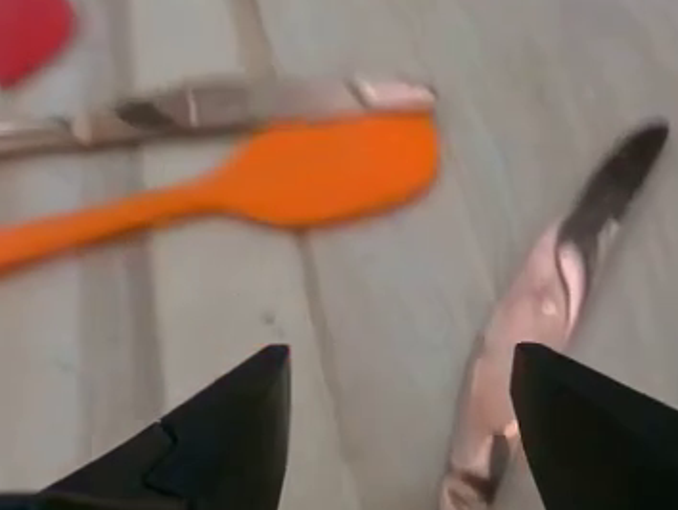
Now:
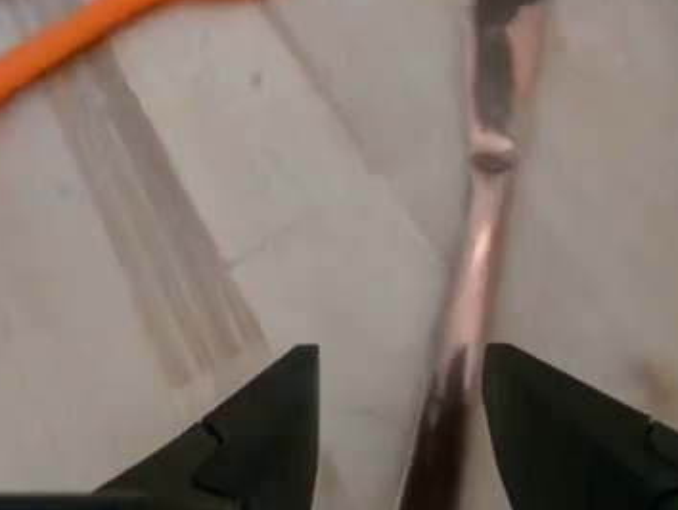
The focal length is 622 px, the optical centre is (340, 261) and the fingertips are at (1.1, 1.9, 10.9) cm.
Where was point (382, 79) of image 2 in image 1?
[384, 359]
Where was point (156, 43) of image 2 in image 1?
[193, 248]
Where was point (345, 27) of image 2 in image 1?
[367, 293]
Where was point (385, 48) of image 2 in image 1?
[398, 328]
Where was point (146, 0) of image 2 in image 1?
[193, 207]
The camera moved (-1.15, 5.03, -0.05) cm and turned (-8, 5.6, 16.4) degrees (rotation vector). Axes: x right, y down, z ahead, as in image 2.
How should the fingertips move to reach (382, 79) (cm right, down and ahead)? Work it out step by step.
In image 1: (384, 359)
Lens distortion: small
Corrected for the turn = (384, 359) rotated by (8, -5.6, -16.4) degrees = (337, 265)
Disparity in y = 265 − 79 = 186 px
Pixels from centre = 265 − 261 = 4 px
Depth = (focal length × move down − pixels from centre × move ahead) ÷ disparity = (622 × 5.03 − 4 × (-0.05)) ÷ 186 = (3128.66 − (-0.2)) ÷ 186 = 3128.86 ÷ 186 = 16.8 cm
Right of the camera = (x − centre x) × depth ÷ focal length = (382 − 340) × 16.8 ÷ 622 = 1.1 cm
Down from the camera = (y − centre y) × depth ÷ focal length = (79 − 261) × 16.8 ÷ 622 = -4.9 cm
From the fingertips = (right, down, depth) − fingertips = (1.1, -4.9, 16.8) − (1.1, 1.9, 10.9) = (0.0, -6.8, 5.9) cm
Would the fingertips close on that exact spot? no
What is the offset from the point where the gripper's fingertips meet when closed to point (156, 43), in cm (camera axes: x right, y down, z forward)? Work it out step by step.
In image 1: (193, 248)
Lens distortion: small
Corrected for the turn = (193, 248) rotated by (8, -5.6, -16.4) degrees = (116, 213)
Disparity in y = 213 − 43 = 170 px
Pixels from centre = 213 − 261 = -48 px
Depth = (focal length × move down − pixels from centre × move ahead) ÷ disparity = (622 × 5.03 − (-48) × (-0.05)) ÷ 170 = (3128.66 − 2.4) ÷ 170 = 3126.26 ÷ 170 = 18.4 cm
Right of the camera = (x − centre x) × depth ÷ focal length = (156 − 340) × 18.4 ÷ 622 = -5.4 cm
Down from the camera = (y − centre y) × depth ÷ focal length = (43 − 261) × 18.4 ÷ 622 = -6.4 cm
From the fingertips = (right, down, depth) − fingertips = (-5.4, -6.4, 18.4) − (1.1, 1.9, 10.9) = (-6.5, -8.3, 7.5) cm
Would the fingertips close on that exact spot? no
